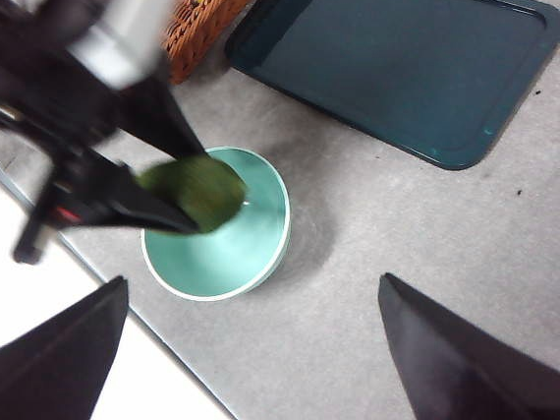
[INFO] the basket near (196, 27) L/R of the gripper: left
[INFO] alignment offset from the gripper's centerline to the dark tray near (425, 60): right by 14.7 cm / up by 3.2 cm
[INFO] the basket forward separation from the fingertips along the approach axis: 32.4 cm
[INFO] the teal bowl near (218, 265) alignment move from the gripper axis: left by 2.9 cm / down by 12.4 cm
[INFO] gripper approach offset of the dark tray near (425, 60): 28.7 cm
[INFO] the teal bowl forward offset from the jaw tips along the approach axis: 21.3 cm
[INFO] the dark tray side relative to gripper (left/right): right
